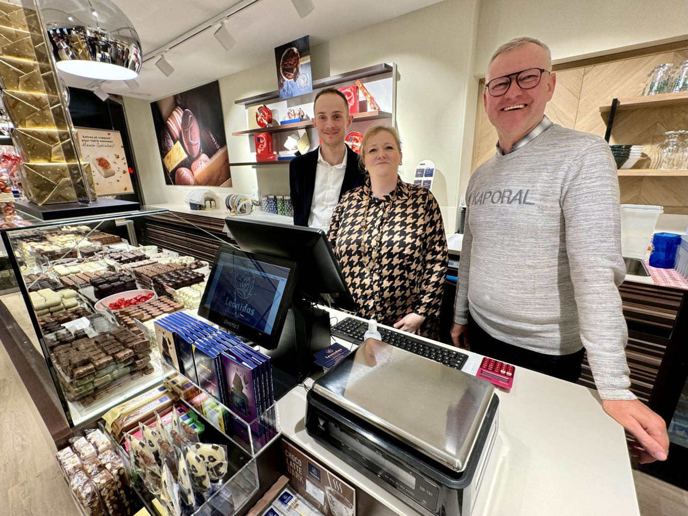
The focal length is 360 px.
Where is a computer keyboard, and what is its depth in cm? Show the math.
Pixel: (399, 340)
Opposite edges: (334, 325), (465, 360)
Span in the image = √((465 − 334)² + (360 − 325)²) = 136 px
Real span ≈ 34.6 cm
Depth = focal length × real span / span in the image = 360 × 34.6 / 136 = 91.6 cm
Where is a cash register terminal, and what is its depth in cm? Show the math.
Pixel: (301, 299)
Opposite edges: (284, 225), (309, 375)
Span in the image = √((309 − 284)² + (375 − 225)²) = 152 px
Real span ≈ 33.8 cm
Depth = focal length × real span / span in the image = 360 × 33.8 / 152 = 80.1 cm
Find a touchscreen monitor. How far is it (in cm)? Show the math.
Pixel: (249, 294)
Opposite edges: (215, 256), (281, 330)
Span in the image = √((281 − 215)² + (330 − 256)²) = 99 px
Real span ≈ 22.5 cm
Depth = focal length × real span / span in the image = 360 × 22.5 / 99 = 81.8 cm
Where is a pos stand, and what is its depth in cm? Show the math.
Pixel: (298, 345)
Opposite edges: (277, 398), (313, 305)
Span in the image = √((313 − 277)² + (398 − 305)²) = 100 px
Real span ≈ 22.6 cm
Depth = focal length × real span / span in the image = 360 × 22.6 / 100 = 81.4 cm
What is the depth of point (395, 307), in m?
1.23
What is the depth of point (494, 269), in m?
0.97
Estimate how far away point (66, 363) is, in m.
0.78
